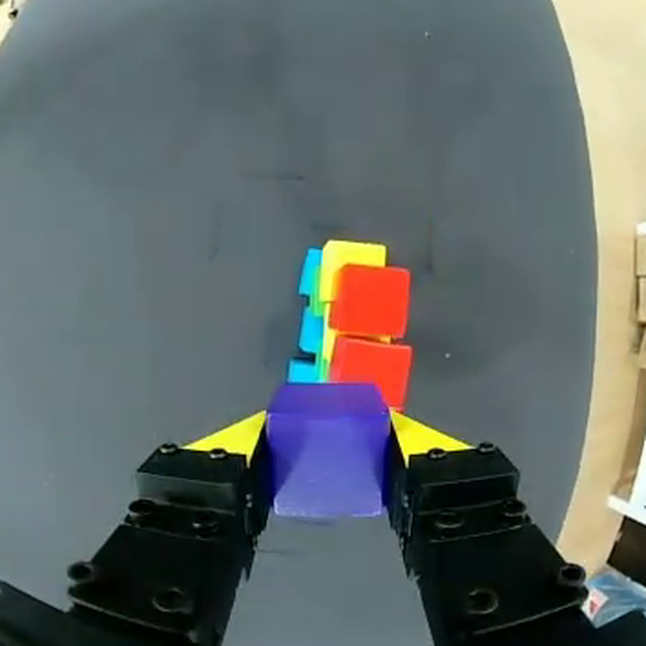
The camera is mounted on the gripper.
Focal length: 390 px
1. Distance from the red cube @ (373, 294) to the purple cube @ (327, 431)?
The real-world distance between the purple cube @ (327, 431) and the red cube @ (373, 294) is approximately 88 millimetres.
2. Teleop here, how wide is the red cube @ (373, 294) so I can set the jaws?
From the image, the width of the red cube @ (373, 294) is estimated at 32 millimetres.
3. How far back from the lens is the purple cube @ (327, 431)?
The purple cube @ (327, 431) is at a depth of 83 millimetres.
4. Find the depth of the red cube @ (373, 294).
The camera is separated from the red cube @ (373, 294) by 165 millimetres.
